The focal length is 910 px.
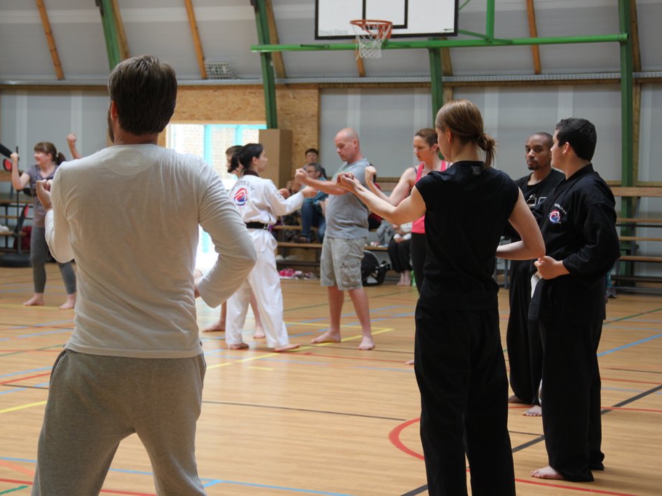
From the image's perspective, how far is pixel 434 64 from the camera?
1426cm

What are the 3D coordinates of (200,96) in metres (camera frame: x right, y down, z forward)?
(-2.31, -2.70, 16.13)

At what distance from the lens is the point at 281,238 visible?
50.6ft

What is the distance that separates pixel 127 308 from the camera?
2185mm

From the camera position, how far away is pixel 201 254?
17974 millimetres

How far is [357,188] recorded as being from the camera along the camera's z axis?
3435 millimetres

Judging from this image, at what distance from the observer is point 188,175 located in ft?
7.14

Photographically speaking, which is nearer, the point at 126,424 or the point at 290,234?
the point at 126,424

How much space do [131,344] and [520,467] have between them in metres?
2.45

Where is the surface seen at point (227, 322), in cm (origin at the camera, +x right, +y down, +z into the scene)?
(-85, 61, 743)

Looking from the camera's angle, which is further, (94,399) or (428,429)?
(428,429)

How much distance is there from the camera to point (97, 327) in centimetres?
218

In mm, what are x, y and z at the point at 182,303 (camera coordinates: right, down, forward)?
(-365, 137, 2223)

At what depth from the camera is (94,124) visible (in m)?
17.0

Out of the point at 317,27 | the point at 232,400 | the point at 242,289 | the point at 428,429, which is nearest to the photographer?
the point at 428,429

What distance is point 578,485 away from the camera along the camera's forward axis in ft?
12.5

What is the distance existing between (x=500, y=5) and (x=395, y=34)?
2265 mm

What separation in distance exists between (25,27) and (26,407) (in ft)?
43.7

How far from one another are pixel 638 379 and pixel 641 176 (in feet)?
26.4

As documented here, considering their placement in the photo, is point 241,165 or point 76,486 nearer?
point 76,486

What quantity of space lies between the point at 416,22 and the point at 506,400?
10229 millimetres

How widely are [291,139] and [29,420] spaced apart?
1118 cm

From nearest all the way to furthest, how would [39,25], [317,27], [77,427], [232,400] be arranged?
[77,427] < [232,400] < [317,27] < [39,25]
